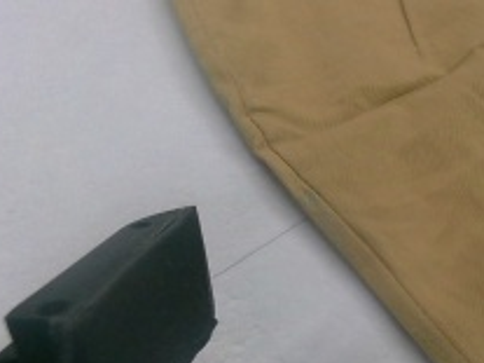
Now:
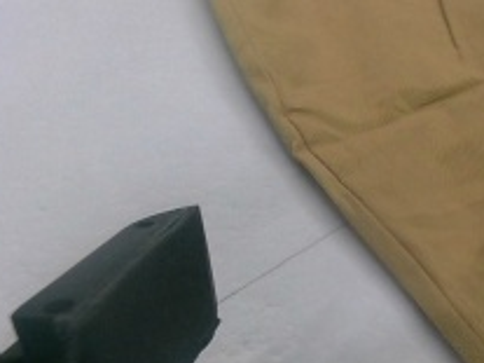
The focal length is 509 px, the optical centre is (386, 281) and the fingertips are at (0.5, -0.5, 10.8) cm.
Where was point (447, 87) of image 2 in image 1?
[406, 84]
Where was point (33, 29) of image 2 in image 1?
[1, 35]
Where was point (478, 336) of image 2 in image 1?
[433, 321]
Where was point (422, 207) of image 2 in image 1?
[379, 199]
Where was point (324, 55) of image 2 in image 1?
[286, 56]
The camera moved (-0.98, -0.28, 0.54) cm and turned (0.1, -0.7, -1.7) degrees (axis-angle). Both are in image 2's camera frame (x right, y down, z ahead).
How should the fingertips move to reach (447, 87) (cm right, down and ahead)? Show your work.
In image 1: (406, 84)
Lens distortion: small
With the camera's turn undone = (406, 84) rotated by (-0.1, 0.7, 1.7) degrees = (418, 86)
Disparity in x = 418 − 447 = -29 px
Pixels from centre = 418 − 386 = 32 px
Depth = (focal length × move right − pixels from centre × move ahead) / disparity = (509 × (-0.98) − 32 × 0.54) / (-29) = (-498.82 − 17.28) / (-29) = -516.1 / (-29) = 17.8 cm
Right of the camera = (x − centre x) × depth / focal length = (447 − 386) × 17.8 / 509 = 2.1 cm
Down from the camera = (y − centre y) × depth / focal length = (87 − 281) × 17.8 / 509 = -6.8 cm
Offset = (right, down, depth) − fingertips = (2.1, -6.8, 17.8) − (0.5, -0.5, 10.8) = (1.6, -6.3, 7.0) cm
Between the fingers? no
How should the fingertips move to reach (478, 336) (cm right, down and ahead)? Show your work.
In image 1: (433, 321)
Lens distortion: small
With the camera's turn undone = (433, 321) rotated by (-0.1, 0.7, 1.7) degrees = (438, 323)
Disparity in x = 438 − 478 = -40 px
Pixels from centre = 438 − 386 = 52 px
Depth = (focal length × move right − pixels from centre × move ahead) / disparity = (509 × (-0.98) − 52 × 0.54) / (-40) = (-498.82 − 28.08) / (-40) = -526.9 / (-40) = 13.2 cm
Right of the camera = (x − centre x) × depth / focal length = (478 − 386) × 13.2 / 509 = 2.4 cm
Down from the camera = (y − centre y) × depth / focal length = (336 − 281) × 13.2 / 509 = 1.4 cm
Offset = (right, down, depth) − fingertips = (2.4, 1.4, 13.2) − (0.5, -0.5, 10.8) = (1.9, 1.9, 2.4) cm
Between the fingers? no
